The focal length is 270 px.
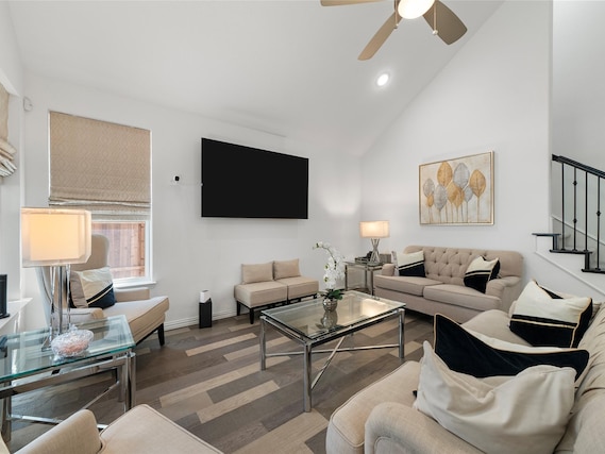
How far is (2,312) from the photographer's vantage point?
171 centimetres

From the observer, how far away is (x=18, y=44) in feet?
7.16

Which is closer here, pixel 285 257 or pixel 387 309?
pixel 387 309

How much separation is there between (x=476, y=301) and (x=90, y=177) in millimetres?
4216

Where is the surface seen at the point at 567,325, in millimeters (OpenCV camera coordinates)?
(1512, 567, 1627)

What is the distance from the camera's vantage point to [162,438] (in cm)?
102

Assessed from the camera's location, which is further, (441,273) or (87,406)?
(441,273)

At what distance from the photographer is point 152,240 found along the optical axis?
301cm

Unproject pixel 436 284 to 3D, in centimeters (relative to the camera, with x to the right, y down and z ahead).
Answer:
(169, 73, 351)

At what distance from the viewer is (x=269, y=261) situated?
403 centimetres

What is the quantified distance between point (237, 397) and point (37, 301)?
83.6 inches

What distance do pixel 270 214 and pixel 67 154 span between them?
7.77 feet

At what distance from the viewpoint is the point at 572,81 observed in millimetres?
3682

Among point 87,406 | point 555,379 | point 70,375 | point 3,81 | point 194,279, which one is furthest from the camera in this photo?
point 194,279

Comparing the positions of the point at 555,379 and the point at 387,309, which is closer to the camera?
the point at 555,379

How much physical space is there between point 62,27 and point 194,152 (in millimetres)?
1520

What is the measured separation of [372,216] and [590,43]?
3.50 metres

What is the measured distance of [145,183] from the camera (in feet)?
9.76

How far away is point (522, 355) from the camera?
983 mm

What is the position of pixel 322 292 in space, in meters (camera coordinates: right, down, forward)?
(0.18, 0.60, 2.48)

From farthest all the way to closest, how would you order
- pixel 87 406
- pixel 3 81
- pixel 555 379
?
pixel 3 81, pixel 87 406, pixel 555 379

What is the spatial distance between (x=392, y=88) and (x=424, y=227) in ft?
7.13

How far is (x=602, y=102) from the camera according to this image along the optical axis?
3458mm
